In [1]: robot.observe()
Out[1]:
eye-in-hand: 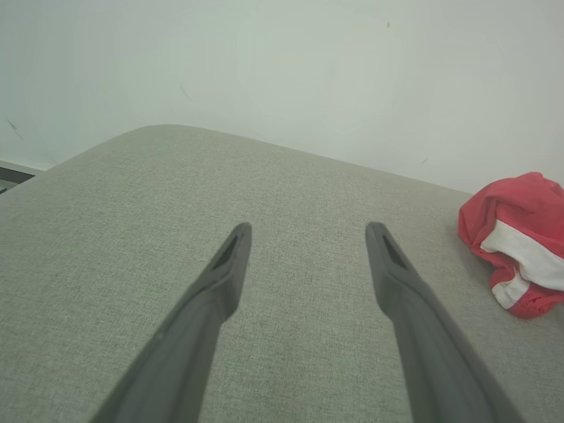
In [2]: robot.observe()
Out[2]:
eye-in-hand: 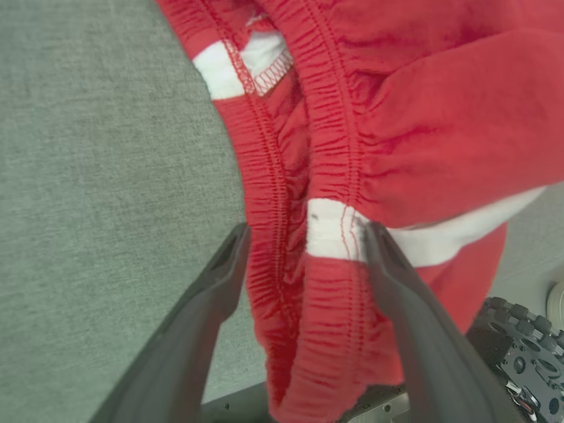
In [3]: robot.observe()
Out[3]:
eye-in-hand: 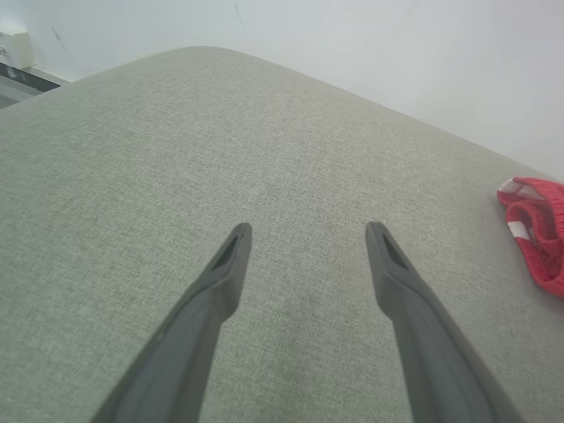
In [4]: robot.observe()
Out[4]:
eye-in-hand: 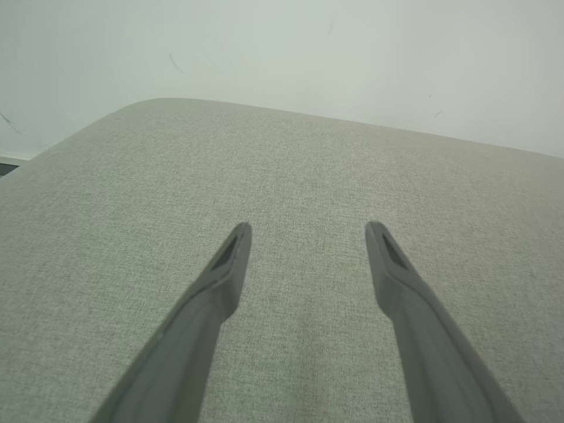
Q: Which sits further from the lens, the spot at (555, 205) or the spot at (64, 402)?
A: spot at (555, 205)
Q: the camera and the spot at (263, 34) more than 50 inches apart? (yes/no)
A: No
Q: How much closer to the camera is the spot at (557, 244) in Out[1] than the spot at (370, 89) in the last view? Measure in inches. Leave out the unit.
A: 15.2
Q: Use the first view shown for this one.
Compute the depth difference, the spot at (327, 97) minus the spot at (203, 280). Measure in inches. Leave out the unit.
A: 22.2
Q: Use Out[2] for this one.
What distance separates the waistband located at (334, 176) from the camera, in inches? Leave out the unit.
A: 4.3
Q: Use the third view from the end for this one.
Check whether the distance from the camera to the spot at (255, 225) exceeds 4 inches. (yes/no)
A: Yes
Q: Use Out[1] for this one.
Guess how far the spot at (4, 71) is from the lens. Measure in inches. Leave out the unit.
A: 28.4
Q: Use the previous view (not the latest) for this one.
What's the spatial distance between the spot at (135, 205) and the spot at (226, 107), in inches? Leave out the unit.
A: 5.9
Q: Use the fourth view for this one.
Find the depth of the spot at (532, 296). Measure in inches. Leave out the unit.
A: 7.9
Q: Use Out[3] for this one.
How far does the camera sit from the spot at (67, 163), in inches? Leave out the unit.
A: 8.3
